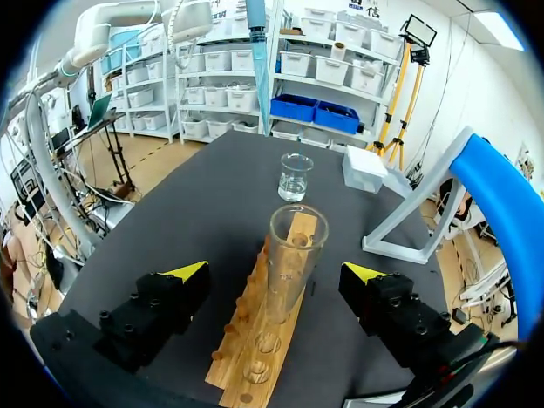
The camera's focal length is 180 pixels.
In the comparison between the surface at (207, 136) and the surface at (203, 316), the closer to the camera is the surface at (203, 316).
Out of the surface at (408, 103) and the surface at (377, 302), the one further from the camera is the surface at (408, 103).
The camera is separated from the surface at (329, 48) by 1.30 m.
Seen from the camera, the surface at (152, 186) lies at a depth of 1.54 m.
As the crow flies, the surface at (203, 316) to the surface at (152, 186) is 1.76 m.
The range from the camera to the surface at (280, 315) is 0.12 m.
